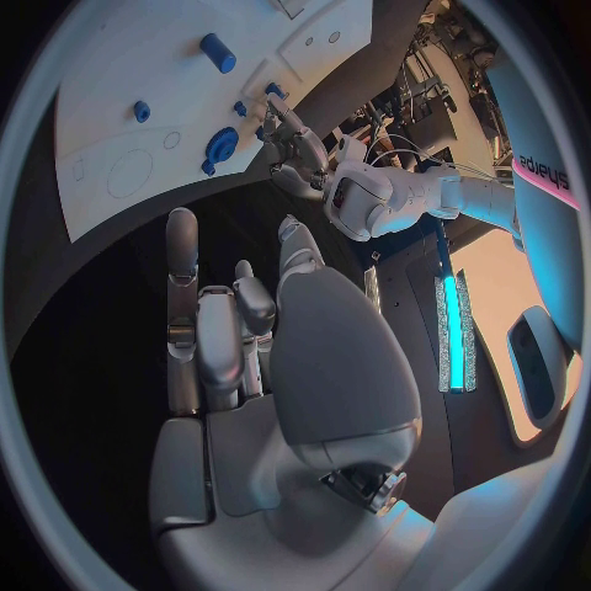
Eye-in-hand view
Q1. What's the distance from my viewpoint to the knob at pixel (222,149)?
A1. ~22.1 cm

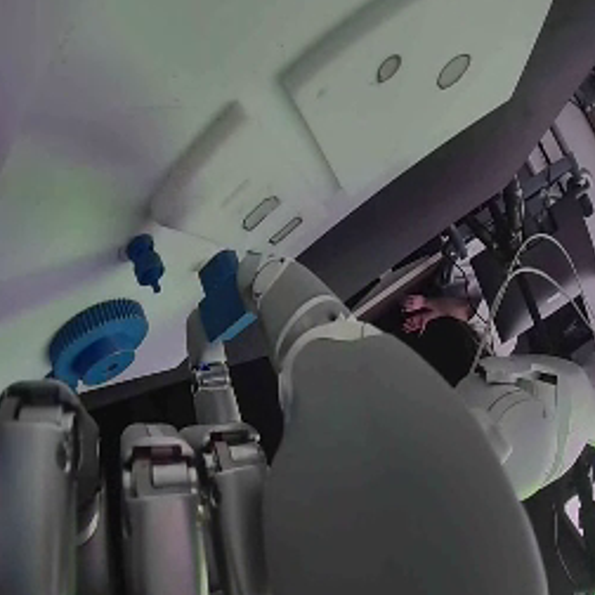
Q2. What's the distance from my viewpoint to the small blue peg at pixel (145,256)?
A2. ~13.9 cm

